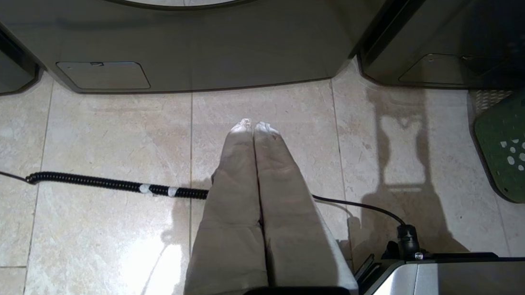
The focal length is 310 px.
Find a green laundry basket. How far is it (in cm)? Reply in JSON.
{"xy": [503, 124], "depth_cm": 61.4}
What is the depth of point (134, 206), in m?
0.660
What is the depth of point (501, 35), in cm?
53.5
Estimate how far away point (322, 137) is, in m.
0.702
